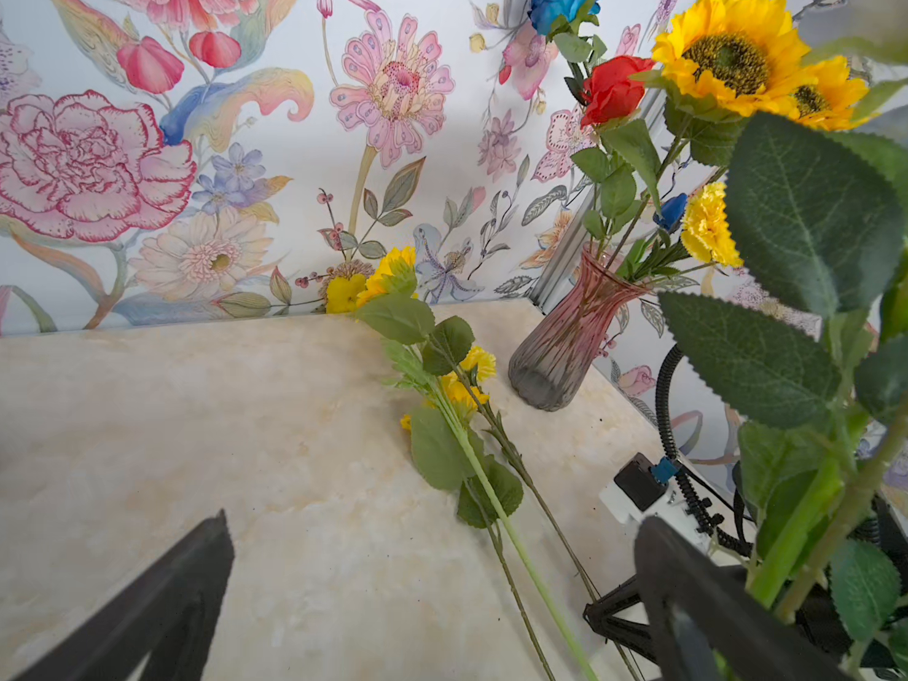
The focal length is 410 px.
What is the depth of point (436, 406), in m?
0.45
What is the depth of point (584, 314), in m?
0.53
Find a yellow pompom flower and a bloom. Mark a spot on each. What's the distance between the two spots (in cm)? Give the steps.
Yellow pompom flower: pixel (708, 242), depth ~ 35.2 cm
Bloom: pixel (69, 165), depth ~ 34.9 cm
Gap across the image ~ 54.5 cm
Depth gap = 35.2 - 34.9 = 0.3 cm
Straight-line distance = sqrt(gap across the image**2 + depth gap**2) = sqrt(54.5**2 + 0.3**2) = 54.5 cm
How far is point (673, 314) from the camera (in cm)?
15.2
